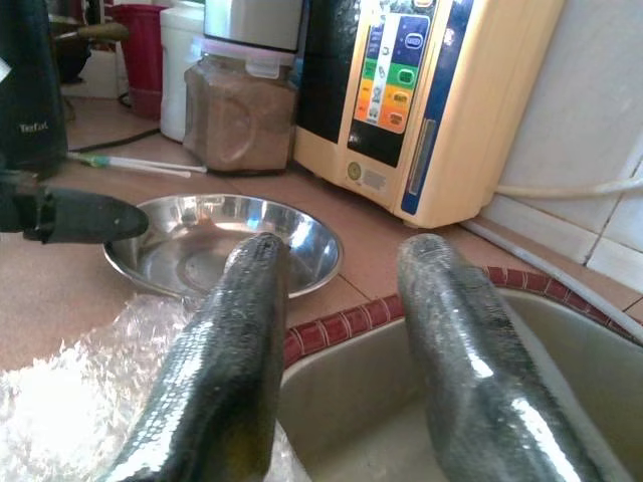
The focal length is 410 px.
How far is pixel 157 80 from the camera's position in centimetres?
61.4

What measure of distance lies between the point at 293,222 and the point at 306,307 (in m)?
0.078

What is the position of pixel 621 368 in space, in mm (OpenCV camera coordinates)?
(243, 108, 318)

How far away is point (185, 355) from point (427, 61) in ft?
1.128

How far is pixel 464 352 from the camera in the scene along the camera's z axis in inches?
2.37

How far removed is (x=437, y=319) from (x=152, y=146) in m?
0.545

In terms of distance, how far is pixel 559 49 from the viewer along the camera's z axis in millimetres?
409

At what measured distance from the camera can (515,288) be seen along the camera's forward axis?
1.197 feet

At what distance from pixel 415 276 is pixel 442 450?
3.2cm

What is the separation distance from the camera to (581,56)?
0.396m

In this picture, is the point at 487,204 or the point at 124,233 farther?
the point at 487,204

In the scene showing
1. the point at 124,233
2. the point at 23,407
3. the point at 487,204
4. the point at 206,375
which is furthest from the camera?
the point at 487,204

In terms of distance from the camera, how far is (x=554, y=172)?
1.394 ft

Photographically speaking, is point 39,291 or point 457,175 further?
point 457,175

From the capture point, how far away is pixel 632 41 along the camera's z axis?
1.197 ft

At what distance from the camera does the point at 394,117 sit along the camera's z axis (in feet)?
1.223

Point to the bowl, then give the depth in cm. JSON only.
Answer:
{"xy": [220, 252], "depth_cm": 30.4}

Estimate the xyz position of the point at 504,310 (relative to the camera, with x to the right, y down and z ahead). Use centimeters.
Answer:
(3.1, 1.3, 6.6)
